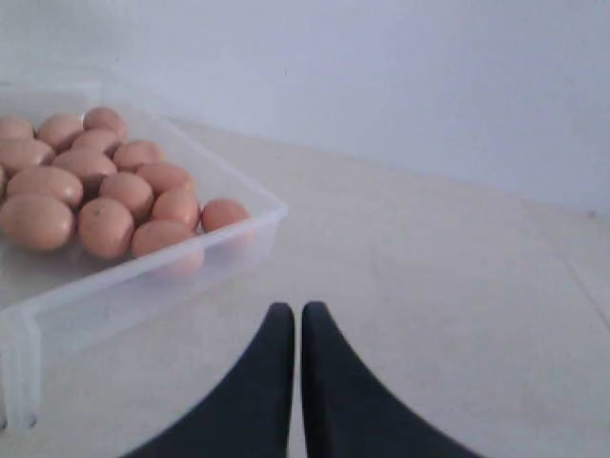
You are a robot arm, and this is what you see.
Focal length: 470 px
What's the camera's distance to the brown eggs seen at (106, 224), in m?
0.369 metres
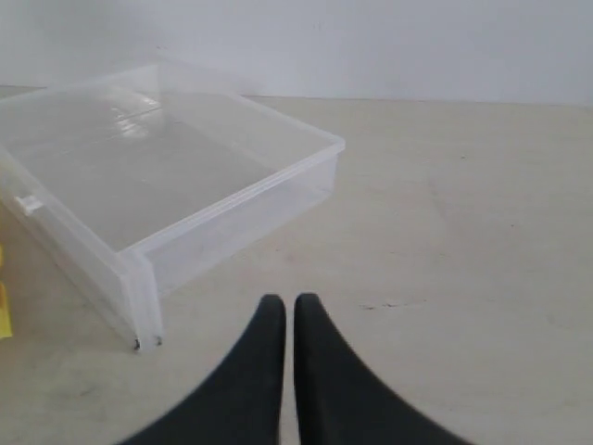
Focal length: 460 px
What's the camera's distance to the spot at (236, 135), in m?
0.551 metres
